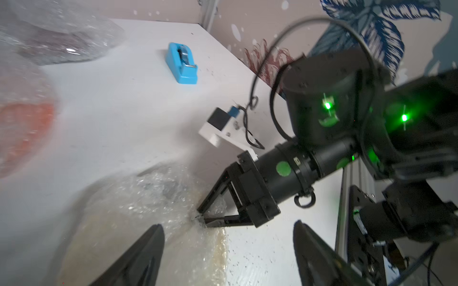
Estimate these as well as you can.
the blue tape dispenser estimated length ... 108 mm.
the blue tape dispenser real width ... 61 mm.
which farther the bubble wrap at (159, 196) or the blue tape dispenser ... The blue tape dispenser.
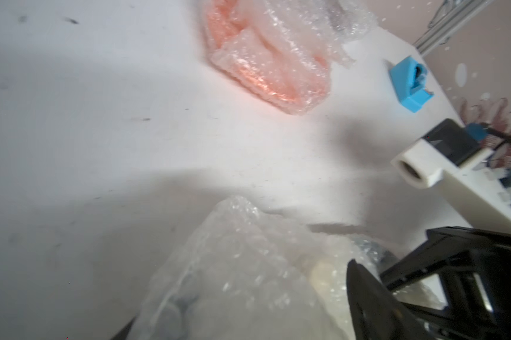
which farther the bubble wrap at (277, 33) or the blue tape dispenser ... The blue tape dispenser.
